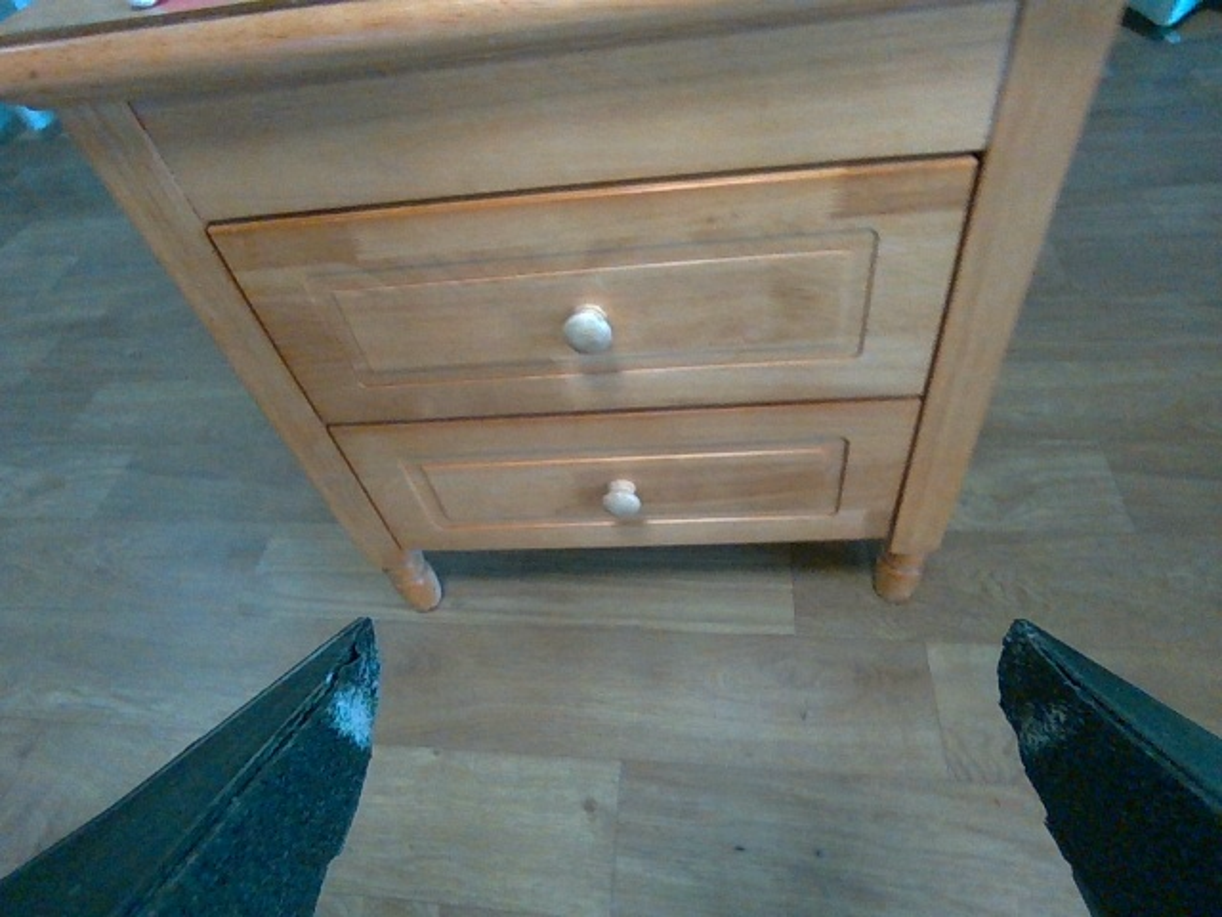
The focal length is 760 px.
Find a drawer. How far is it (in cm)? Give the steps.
Pixel: (791, 472)
Opposite edges: (370, 492), (904, 467)
Apparent size = √((904 - 370)² + (492 - 467)²) = 535 px
True size ≈ 37.5 cm
Depth = focal length × true size / apparent size = 760 × 37.5 / 535 = 53.3 cm
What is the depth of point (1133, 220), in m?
0.92
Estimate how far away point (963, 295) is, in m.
0.39
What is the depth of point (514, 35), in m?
0.29
